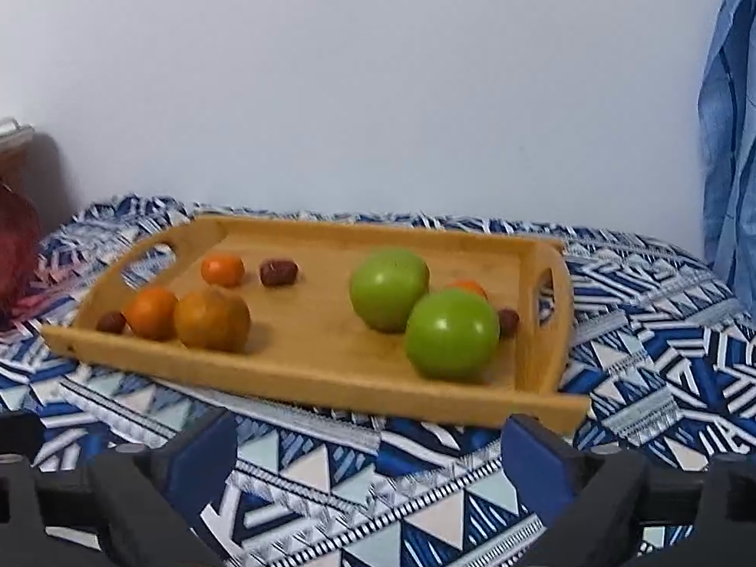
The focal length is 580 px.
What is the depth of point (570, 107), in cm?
64.8
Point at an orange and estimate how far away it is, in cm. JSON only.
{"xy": [213, 319], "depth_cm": 35.1}
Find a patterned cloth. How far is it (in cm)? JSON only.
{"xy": [328, 492], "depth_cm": 28.1}
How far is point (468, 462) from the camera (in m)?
0.296
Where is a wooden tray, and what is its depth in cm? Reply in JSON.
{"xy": [298, 371], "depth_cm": 33.2}
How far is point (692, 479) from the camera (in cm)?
7.9
